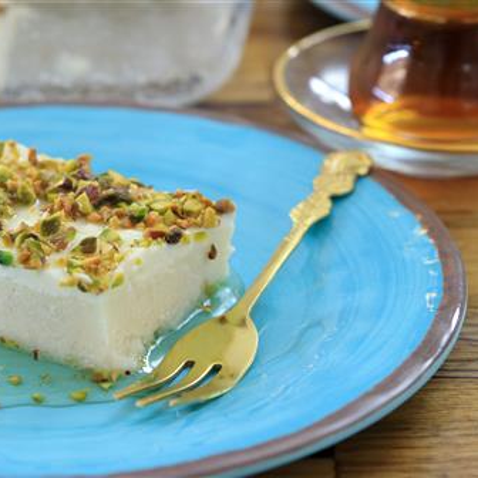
> What's the range from the camera to the white dessert slice seen at (47, 252)?
approximately 0.448 m
> Please compute the straight-line distance between the golden dessert fork seen at (236, 322) and the fork tine seen at (179, 386).
approximately 0.034 m
